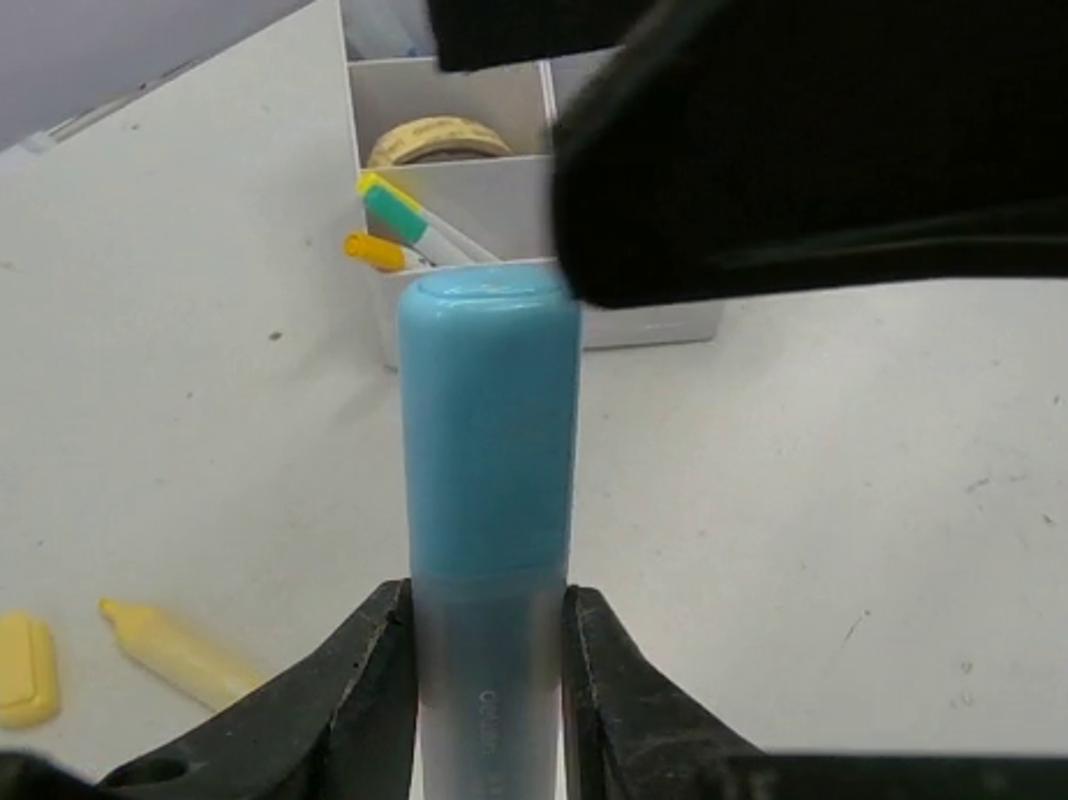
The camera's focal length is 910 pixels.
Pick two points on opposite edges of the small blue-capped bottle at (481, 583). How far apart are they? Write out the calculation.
Real span ≈ 2.2 cm
Edges: (412, 583), (565, 583)
Span in the image = 565 − 412 = 153 px
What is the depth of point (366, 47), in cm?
44.6
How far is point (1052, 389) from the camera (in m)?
0.495
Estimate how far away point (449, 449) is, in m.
0.119
